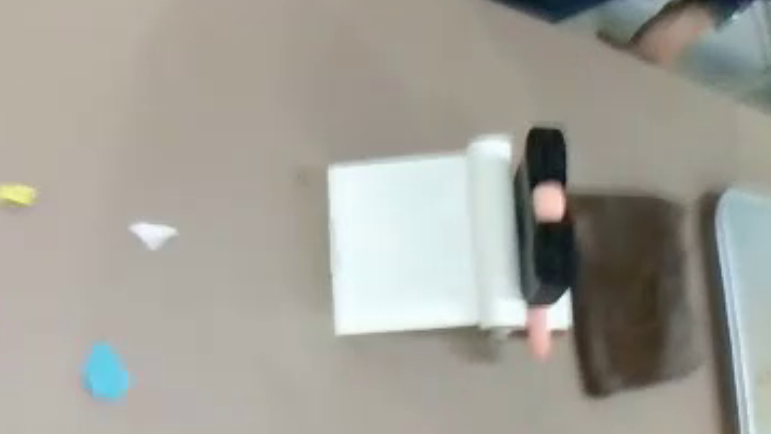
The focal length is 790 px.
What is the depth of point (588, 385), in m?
0.593
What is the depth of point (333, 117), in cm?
47.7
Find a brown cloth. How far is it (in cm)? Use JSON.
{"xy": [633, 312], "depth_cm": 62.6}
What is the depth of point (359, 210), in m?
0.458
